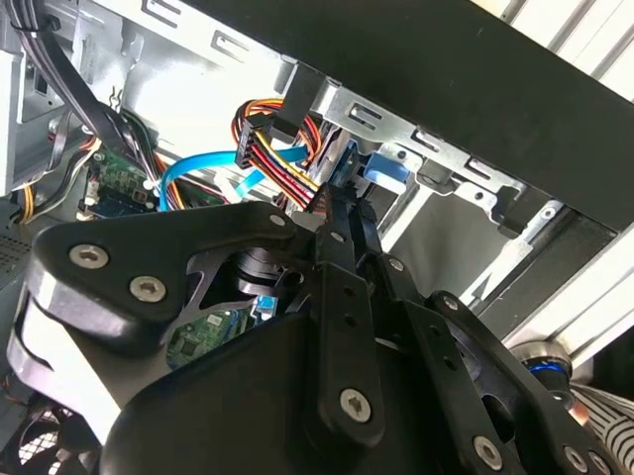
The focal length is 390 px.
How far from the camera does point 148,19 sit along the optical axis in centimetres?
11.6

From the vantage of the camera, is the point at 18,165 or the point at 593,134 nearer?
the point at 593,134

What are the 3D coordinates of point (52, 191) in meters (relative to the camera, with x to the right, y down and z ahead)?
(-0.220, -0.037, 0.325)

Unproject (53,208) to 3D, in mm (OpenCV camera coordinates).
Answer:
(-229, -24, 341)

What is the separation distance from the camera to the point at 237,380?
0.066m

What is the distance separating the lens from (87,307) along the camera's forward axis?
2.51 inches

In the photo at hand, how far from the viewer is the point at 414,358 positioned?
0.088m

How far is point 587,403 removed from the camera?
26.37 inches

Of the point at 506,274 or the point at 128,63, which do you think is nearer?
the point at 506,274

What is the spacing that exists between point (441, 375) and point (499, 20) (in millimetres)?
97

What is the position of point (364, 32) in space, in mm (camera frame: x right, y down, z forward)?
(14, -58, 111)

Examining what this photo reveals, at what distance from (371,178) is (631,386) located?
29.02 inches

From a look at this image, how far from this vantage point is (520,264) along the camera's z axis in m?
0.156

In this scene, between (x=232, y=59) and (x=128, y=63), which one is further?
(x=128, y=63)

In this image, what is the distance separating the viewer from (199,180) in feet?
0.925

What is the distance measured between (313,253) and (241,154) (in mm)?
67

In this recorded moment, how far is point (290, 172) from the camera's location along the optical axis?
161mm

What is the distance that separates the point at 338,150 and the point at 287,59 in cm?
5.2

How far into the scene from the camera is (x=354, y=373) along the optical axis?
0.069 meters

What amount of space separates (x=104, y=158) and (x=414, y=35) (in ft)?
0.906

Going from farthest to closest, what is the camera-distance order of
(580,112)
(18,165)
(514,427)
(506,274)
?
(18,165), (506,274), (580,112), (514,427)

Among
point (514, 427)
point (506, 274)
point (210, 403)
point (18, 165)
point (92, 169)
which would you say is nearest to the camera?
point (210, 403)

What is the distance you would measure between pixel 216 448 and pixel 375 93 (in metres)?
0.103
